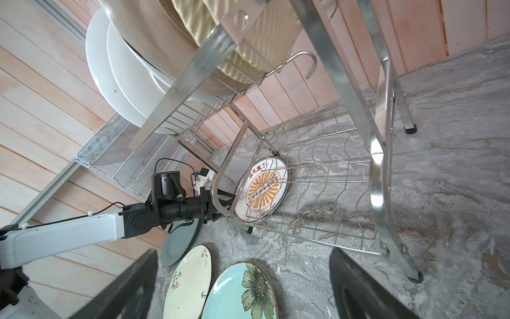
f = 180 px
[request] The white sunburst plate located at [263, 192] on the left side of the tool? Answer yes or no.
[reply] No.
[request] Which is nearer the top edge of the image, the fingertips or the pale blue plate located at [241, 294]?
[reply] The fingertips.
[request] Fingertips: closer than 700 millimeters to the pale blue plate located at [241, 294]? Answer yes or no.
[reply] Yes.
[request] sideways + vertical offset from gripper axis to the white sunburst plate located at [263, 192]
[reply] 4.9 centimeters right / 22.7 centimeters down.
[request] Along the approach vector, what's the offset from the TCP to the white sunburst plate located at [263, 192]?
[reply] 35.9 centimeters.
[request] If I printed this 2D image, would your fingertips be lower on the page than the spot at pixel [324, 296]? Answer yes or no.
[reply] No.
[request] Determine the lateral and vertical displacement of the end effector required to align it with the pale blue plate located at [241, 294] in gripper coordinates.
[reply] 0.7 centimeters left / 31.0 centimeters down.
